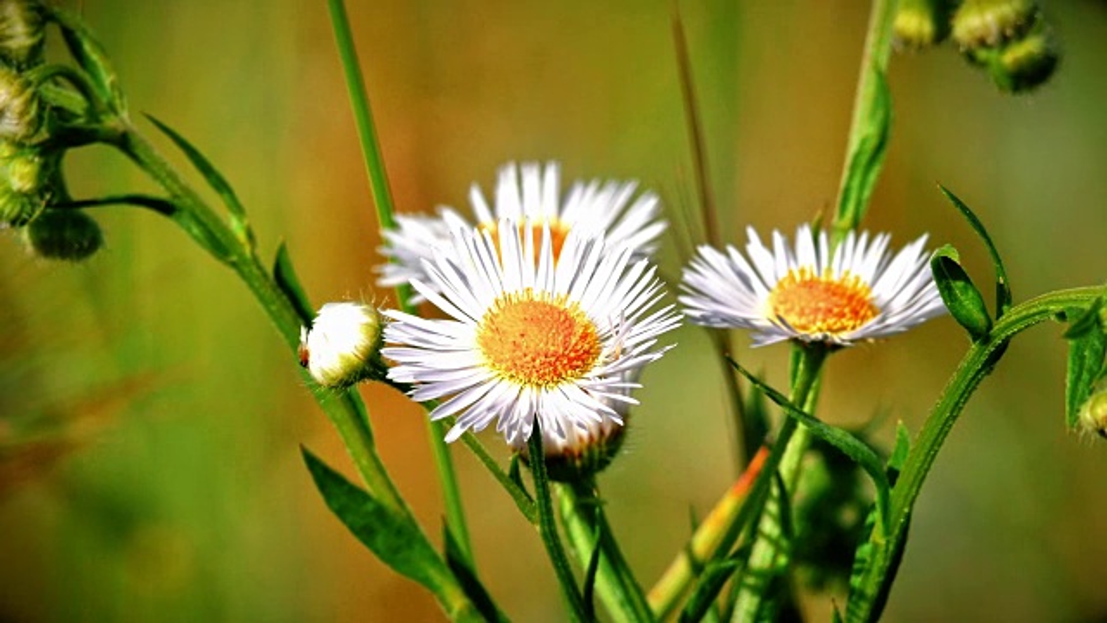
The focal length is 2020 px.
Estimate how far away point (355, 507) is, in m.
0.122
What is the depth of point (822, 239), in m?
0.137
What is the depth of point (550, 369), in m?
0.121
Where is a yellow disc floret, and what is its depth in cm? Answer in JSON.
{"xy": [538, 340], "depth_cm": 12.1}
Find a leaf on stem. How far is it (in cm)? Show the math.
Pixel: (831, 438)
Edge pixels: (730, 360), (889, 487)
Apparent size = sqrt((889 - 730)**2 + (487 - 360)**2) = 203 px
Actual size ~ 1.1 cm
Depth = focal length * actual size / apparent size = 2020 * 1.1 / 203 = 10.9 cm
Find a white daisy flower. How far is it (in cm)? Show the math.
Pixel: (528, 331)
Edge pixels: (383, 352), (677, 314)
Apparent size = sqrt((677 - 383)**2 + (352 - 314)**2) = 296 px
Actual size ~ 1.8 cm
Depth = focal length * actual size / apparent size = 2020 * 1.8 / 296 = 12.3 cm
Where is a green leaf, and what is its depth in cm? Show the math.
Pixel: (865, 158)
Edge pixels: (843, 232), (883, 71)
Apparent size = sqrt((883 - 843)**2 + (232 - 71)**2) = 166 px
Actual size ~ 1.1 cm
Depth = focal length * actual size / apparent size = 2020 * 1.1 / 166 = 13.4 cm
